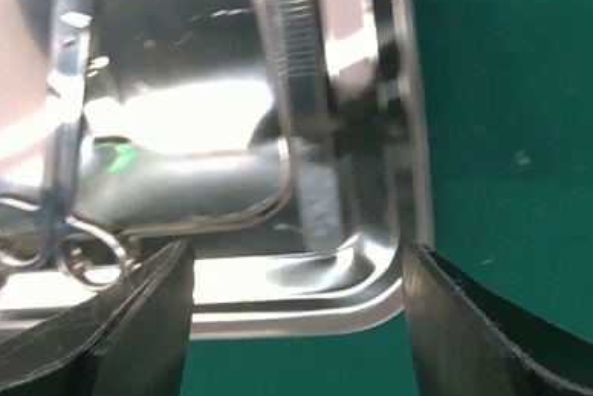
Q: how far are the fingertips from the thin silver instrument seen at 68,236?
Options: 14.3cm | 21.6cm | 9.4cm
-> 9.4cm
